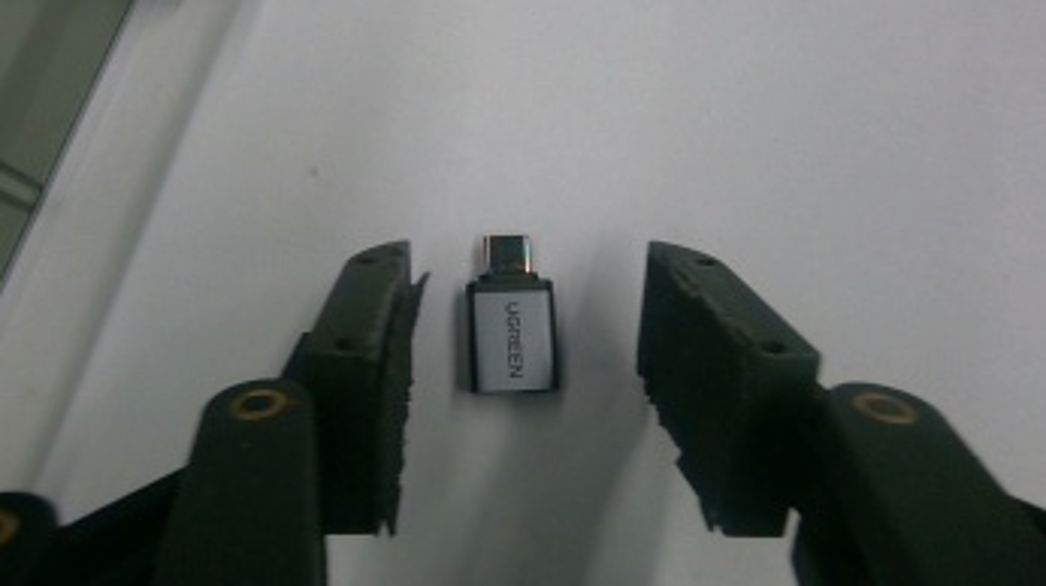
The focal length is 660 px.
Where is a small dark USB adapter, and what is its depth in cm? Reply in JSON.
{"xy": [509, 294], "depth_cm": 10.9}
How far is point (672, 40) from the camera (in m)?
0.130
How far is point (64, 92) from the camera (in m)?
0.118
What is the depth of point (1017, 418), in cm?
11.4
